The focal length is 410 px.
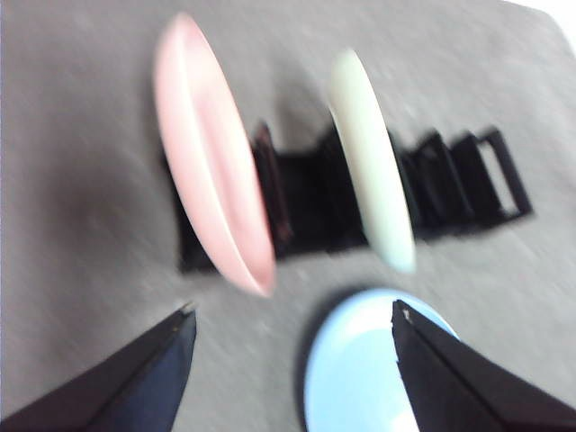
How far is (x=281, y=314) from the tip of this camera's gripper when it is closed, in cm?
27.3

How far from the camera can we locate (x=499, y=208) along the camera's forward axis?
18.48 inches

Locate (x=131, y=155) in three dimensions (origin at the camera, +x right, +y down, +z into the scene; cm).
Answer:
(-15.2, -5.7, 38.3)

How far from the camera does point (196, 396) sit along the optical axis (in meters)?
0.332

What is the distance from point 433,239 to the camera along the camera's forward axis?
1.627 feet

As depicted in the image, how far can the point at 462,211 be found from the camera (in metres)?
0.444

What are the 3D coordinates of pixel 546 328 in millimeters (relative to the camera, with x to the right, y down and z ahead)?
(325, 144, 530)

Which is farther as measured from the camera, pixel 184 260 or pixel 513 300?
pixel 513 300

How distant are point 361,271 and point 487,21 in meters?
0.611

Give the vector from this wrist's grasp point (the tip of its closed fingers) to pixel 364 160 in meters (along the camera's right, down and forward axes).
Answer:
(0.051, -0.071, 0.179)

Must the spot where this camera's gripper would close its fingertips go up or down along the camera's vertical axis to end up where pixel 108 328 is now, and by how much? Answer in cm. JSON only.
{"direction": "down", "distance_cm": 5.8}

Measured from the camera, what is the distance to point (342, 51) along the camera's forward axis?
564 millimetres

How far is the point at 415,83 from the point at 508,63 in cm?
26.4

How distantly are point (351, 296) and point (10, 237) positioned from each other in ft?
1.009

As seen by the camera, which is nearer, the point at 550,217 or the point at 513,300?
the point at 513,300

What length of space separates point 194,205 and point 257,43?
342mm

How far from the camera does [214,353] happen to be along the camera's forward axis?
35.0cm

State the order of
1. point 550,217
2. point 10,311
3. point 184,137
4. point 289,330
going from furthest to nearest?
point 550,217, point 289,330, point 10,311, point 184,137

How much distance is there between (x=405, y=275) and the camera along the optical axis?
46.7 cm

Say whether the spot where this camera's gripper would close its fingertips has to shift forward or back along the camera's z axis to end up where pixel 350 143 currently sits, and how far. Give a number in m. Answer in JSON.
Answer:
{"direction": "forward", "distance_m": 0.187}

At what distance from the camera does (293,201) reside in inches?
16.80

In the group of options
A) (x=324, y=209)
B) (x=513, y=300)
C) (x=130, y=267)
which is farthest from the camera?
(x=513, y=300)

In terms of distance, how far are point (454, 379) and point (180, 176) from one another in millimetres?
182

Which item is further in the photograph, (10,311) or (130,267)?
(130,267)

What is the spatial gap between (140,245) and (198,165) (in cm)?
16.4

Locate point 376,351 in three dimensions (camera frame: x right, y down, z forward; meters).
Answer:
(0.082, 0.136, 0.412)

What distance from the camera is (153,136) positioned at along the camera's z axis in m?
0.399
